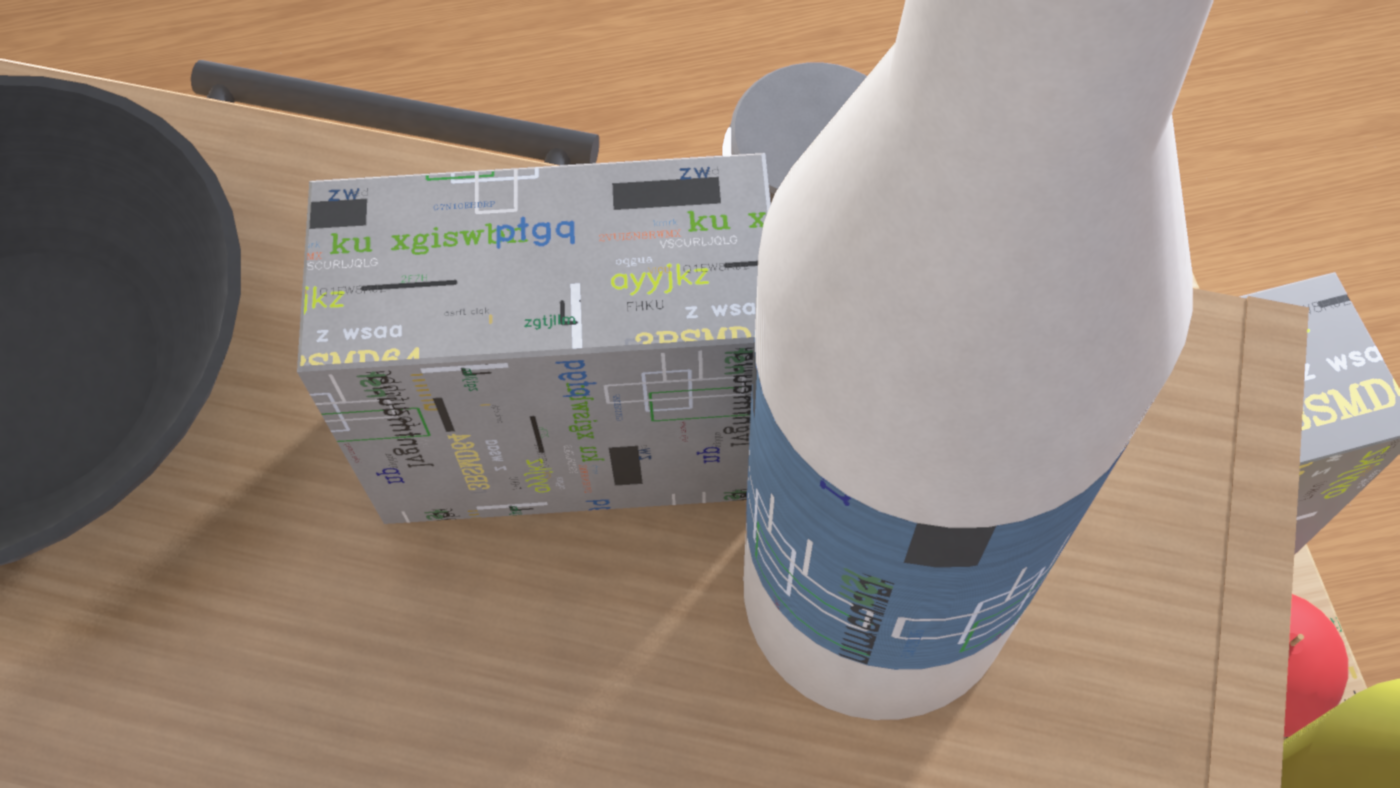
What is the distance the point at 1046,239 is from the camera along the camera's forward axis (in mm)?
162

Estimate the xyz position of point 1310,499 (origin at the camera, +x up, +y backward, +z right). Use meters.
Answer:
(-0.042, -0.575, 0.243)

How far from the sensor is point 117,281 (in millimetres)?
358

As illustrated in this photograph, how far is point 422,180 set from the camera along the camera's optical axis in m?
0.281

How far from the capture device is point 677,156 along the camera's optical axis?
194.0 centimetres

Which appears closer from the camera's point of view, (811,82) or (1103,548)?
(1103,548)

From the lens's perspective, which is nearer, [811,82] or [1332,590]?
[811,82]

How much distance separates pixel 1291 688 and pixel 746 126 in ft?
1.144

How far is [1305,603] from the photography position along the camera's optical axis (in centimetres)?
65.4

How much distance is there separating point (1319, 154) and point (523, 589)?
185.8 cm

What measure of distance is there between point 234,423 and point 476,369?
0.344ft

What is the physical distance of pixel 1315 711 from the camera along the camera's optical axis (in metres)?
0.638

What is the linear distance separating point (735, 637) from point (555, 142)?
183 mm

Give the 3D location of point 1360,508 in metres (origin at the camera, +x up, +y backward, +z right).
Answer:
(-0.135, -1.705, 0.779)

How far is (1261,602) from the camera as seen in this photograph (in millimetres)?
322

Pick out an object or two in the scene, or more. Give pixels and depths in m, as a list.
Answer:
- box (537, 334): 0.265 m

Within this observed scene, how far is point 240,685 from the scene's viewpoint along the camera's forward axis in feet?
1.039

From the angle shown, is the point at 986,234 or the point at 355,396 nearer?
the point at 986,234
